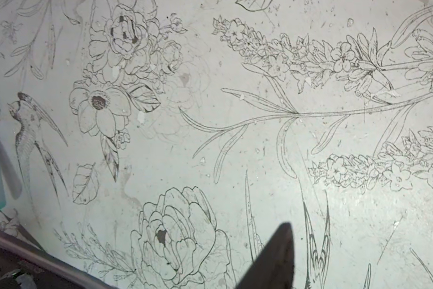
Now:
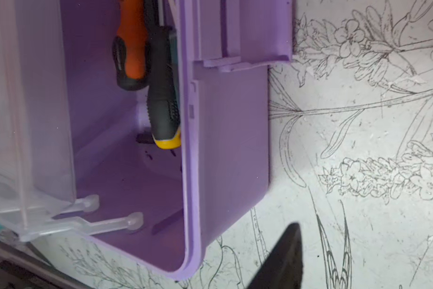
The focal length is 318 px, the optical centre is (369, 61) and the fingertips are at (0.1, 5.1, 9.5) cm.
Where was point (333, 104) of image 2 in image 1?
[325, 109]
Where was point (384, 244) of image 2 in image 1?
[358, 228]
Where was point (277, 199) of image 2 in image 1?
[270, 188]
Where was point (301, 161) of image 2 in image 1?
[294, 156]
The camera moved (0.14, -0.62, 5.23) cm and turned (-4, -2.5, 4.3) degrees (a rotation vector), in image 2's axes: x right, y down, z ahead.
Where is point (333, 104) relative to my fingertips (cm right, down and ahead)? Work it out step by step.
In image 1: (325, 109)
Lens distortion: small, but non-square pixels can throw off triangulation
Depth by eye: about 21.2 cm
Right of the camera: about -2.4 cm
Down from the camera: about 2.7 cm
From the fingertips = (right, down, depth) - fingertips = (-2.4, 2.7, 21.2) - (0.1, 5.1, 9.5) = (-2.5, -2.4, 11.7) cm
If I closed now, would that point be between the fingertips? no
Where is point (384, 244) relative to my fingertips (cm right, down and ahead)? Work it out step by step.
In image 1: (358, 228)
Lens distortion: small
Without the rotation = (358, 228) rotated by (4, 2.5, -4.3) degrees = (383, 201)
Disparity in y = 201 - 244 = -43 px
Pixels from centre = 201 - 61 = 140 px
Depth = (focal length * move down - pixels from centre * move ahead) / disparity = (318 * (-0.62) - 140 * 5.23) / (-43) = (-197.16 - 732.2) / (-43) = -929.36 / (-43) = 21.6 cm
Right of the camera: about 1.0 cm
Down from the camera: about 11.6 cm
From the fingertips = (right, down, depth) - fingertips = (1.0, 11.6, 21.6) - (0.1, 5.1, 9.5) = (0.9, 6.5, 12.1) cm
If I closed now, would that point be between the fingertips? no
